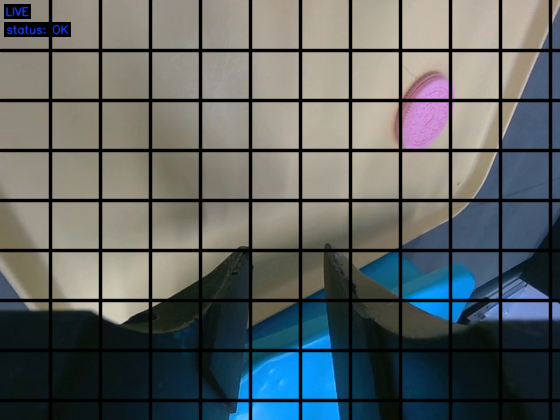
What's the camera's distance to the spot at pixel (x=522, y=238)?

51.5 cm

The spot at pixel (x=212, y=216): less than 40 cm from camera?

Yes

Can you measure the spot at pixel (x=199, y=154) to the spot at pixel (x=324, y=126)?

6.4 cm

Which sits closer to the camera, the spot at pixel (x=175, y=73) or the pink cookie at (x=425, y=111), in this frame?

The spot at pixel (x=175, y=73)

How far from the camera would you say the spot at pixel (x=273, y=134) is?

15.3 cm

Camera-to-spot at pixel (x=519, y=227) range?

47.6 cm

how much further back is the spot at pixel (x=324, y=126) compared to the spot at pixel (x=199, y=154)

2.9 cm

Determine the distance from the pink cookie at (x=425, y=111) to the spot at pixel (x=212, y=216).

13.7 cm

